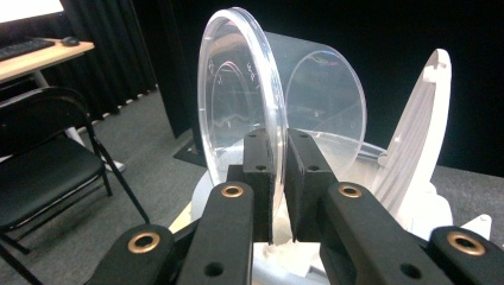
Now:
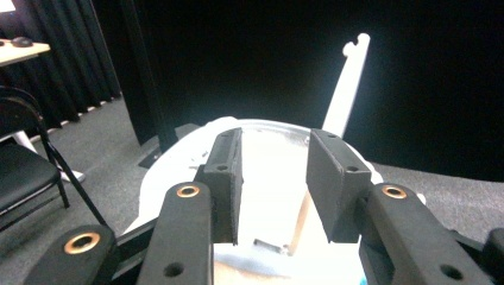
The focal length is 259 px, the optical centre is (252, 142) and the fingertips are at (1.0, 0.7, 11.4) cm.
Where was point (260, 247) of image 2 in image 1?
[314, 276]
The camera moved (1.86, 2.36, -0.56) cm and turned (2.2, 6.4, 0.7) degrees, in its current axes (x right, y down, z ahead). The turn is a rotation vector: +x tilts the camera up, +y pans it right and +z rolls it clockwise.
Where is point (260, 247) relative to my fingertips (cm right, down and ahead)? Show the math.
Same point in image 1: (314, 276)
Lens distortion: small
Without the rotation = (314, 276) rotated by (-2.2, -6.4, -0.7) degrees = (287, 285)
Shift in y = 285 - 247 = 38 px
Pixels from centre = 285 - 142 = 143 px
Depth = (focal length * move down - pixels from centre * move ahead) / shift = (259 * 2.36 - 143 * (-0.56)) / 38 = (611.24 - (-80.08)) / 38 = 691.32 / 38 = 18.2 cm
Right of the camera = (x - centre x) * depth / focal length = (260 - 252) * 18.2 / 259 = 0.6 cm
Down from the camera = (y - centre y) * depth / focal length = (247 - 142) * 18.2 / 259 = 7.4 cm
From the fingertips = (right, down, depth) - fingertips = (0.6, 7.4, 18.2) - (1.0, 0.7, 11.4) = (-0.4, 6.7, 6.8) cm
Between the fingers? no
